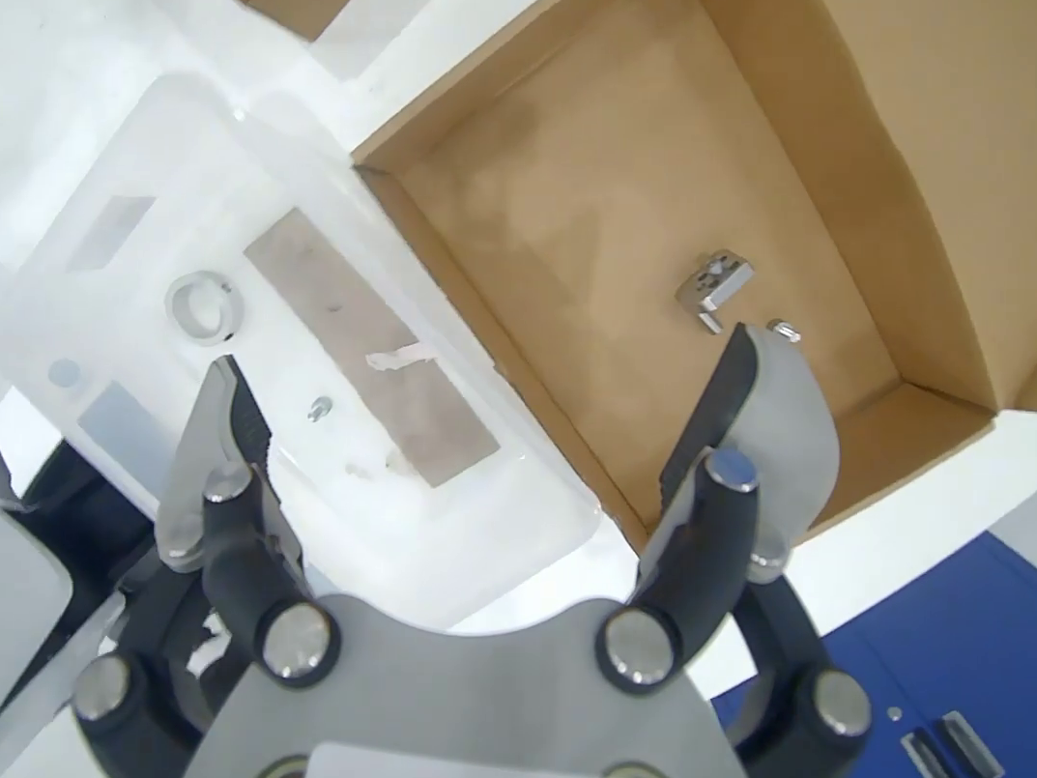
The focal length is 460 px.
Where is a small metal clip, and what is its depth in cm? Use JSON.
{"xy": [319, 409], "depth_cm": 33.2}
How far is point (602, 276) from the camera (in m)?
0.292
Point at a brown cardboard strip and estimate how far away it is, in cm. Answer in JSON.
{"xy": [367, 344], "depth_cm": 31.7}
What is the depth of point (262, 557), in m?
0.072
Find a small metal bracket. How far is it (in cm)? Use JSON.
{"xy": [715, 287], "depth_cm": 26.8}
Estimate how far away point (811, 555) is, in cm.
33.9
